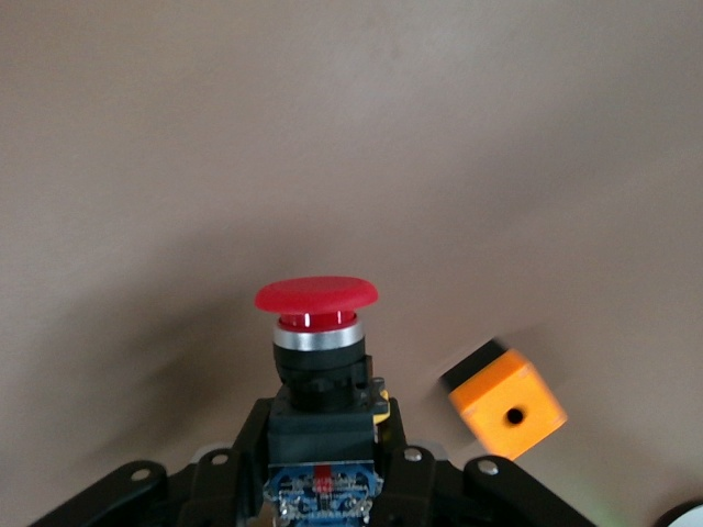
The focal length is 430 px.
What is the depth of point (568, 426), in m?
0.47
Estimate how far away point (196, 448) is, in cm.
41.9
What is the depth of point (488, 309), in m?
0.43
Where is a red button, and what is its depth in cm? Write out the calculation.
Location: (313, 302)
Edge pixels: (255, 304), (371, 304)
Span in the image = 371 - 255 = 116 px
Actual span ≈ 3.6 cm
Depth = focal length × actual span / span in the image = 430 × 3.6 / 116 = 13.3 cm
